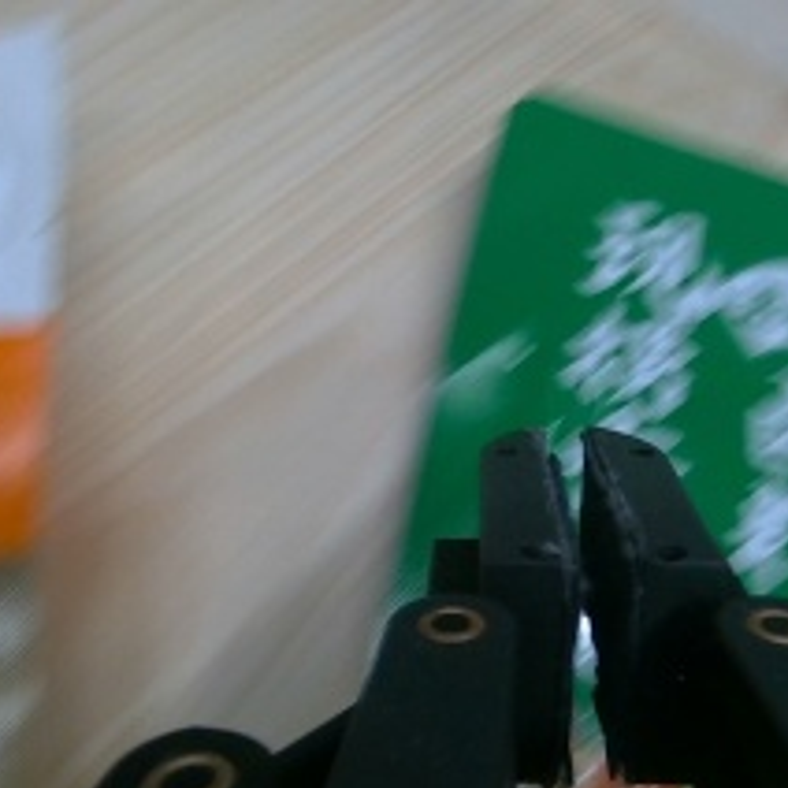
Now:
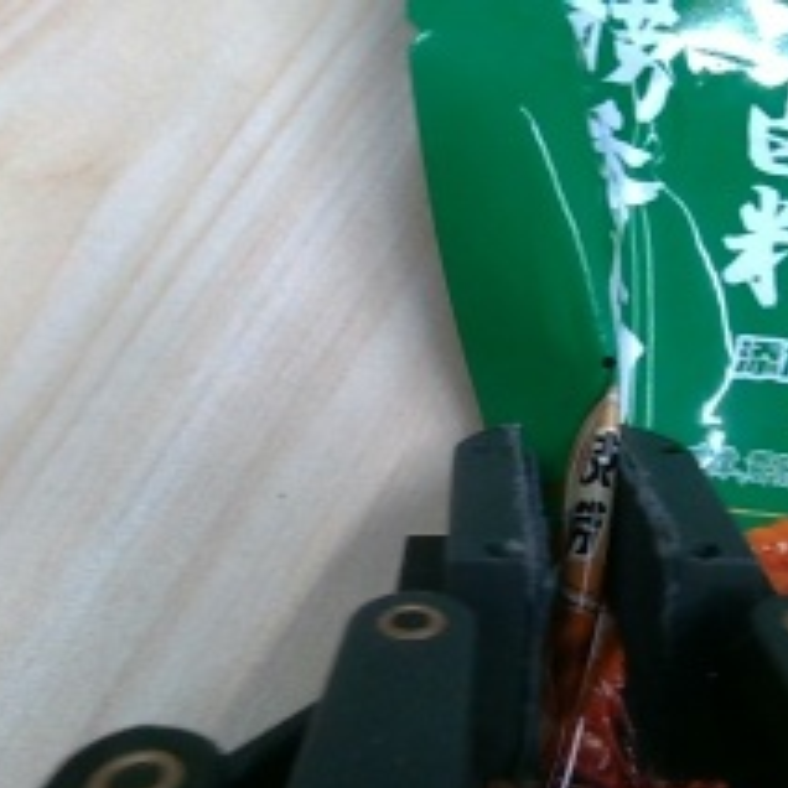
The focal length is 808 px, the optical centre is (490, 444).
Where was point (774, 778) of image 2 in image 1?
on the gripper
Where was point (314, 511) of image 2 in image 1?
hidden
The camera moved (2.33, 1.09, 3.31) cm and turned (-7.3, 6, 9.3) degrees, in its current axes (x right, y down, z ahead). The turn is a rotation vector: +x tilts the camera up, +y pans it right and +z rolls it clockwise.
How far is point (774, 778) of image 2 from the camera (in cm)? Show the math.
In image 1: it moves with the camera, so can't triangulate
Estimated depth: about 6.2 cm
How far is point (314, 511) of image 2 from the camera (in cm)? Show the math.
In image 1: hidden, so can't triangulate
Estimated depth: about 11.3 cm
